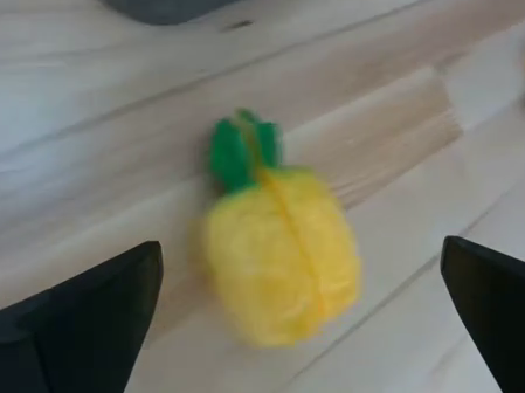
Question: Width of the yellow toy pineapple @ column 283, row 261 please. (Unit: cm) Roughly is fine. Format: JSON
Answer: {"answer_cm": 4}

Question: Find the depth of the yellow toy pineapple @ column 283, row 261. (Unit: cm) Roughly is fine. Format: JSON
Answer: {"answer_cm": 11}

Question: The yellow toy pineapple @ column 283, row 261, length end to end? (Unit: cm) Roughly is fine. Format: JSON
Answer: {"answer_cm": 8}

